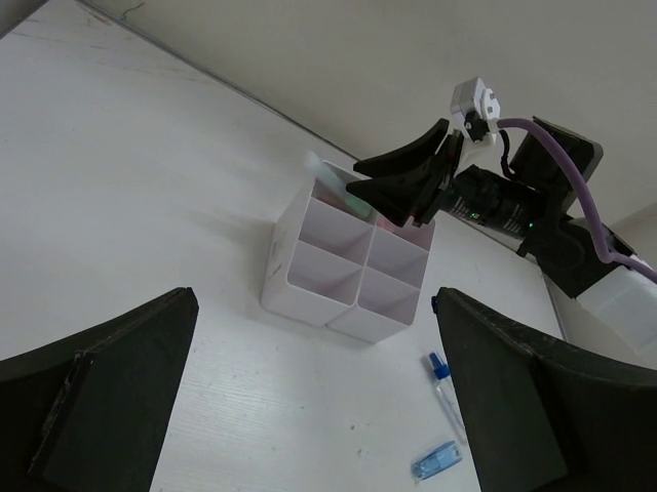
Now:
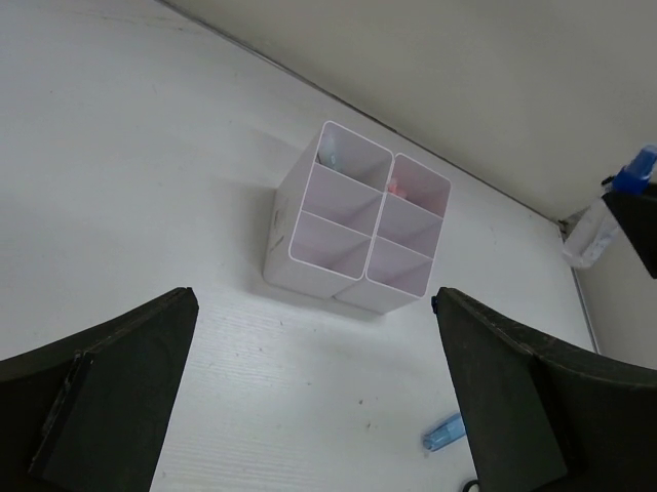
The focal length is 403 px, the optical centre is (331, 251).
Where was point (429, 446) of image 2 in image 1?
[419, 474]
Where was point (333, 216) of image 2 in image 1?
[327, 248]
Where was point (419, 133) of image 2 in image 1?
hidden
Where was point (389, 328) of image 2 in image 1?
[380, 357]
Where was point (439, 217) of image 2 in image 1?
[425, 251]
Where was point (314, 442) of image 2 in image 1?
[307, 465]
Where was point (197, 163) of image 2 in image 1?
[201, 197]
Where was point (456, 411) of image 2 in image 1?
[446, 438]
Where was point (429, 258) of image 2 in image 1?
[417, 289]
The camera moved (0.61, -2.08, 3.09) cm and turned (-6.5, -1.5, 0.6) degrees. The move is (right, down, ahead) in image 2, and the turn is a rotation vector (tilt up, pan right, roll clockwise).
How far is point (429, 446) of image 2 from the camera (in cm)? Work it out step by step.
In image 1: (419, 474)
Lens distortion: small
Without the rotation = (419, 474) rotated by (6.5, 1.5, -0.6) degrees = (427, 418)
Shift in y = 418 − 446 = -28 px
Pixels from centre = 418 − 251 = 167 px
Depth = (focal length × move down − pixels from centre × move ahead) ÷ shift = (403 × (-2.08) − 167 × 3.09) ÷ (-28) = (-838.24 − 516.03) ÷ (-28) = -1354.27 ÷ (-28) = 48.4 cm
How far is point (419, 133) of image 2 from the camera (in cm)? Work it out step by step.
In image 1: hidden, so can't triangulate
Depth ≈ 77.6 cm
